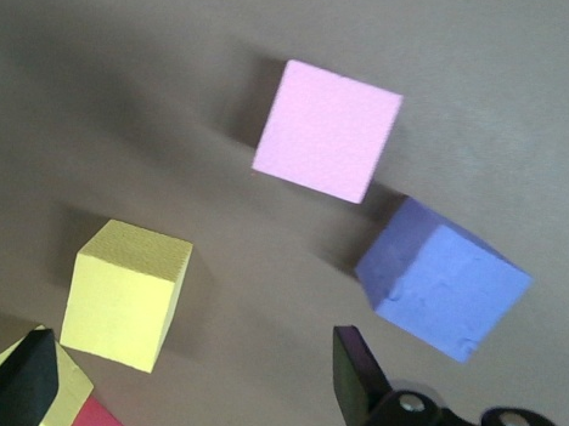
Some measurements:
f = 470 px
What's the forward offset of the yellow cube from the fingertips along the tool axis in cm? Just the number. 10.6
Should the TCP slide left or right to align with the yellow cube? left
